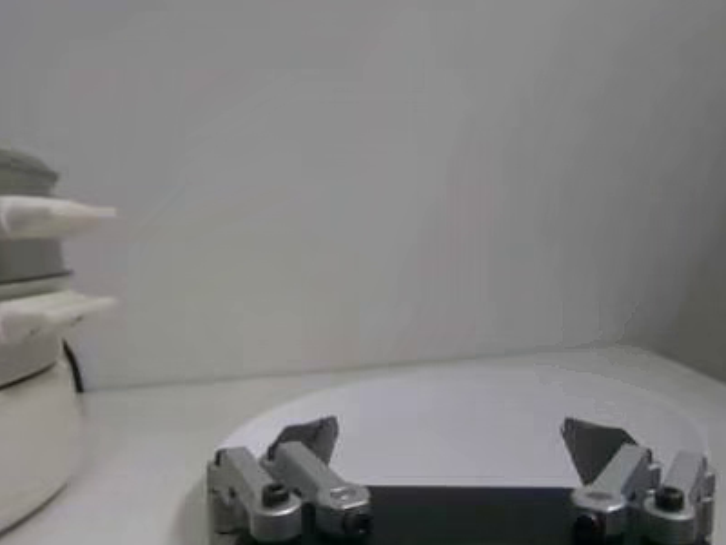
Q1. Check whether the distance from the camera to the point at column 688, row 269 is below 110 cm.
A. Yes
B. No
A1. A.

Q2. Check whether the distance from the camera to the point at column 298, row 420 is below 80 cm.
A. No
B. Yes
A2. B.

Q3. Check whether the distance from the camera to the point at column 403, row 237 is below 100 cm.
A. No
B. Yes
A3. B.

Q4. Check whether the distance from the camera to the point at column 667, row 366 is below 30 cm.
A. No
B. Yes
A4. A.

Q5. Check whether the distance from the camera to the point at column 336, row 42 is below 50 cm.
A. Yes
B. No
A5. B.

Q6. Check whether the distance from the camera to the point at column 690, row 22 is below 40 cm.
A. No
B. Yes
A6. A.

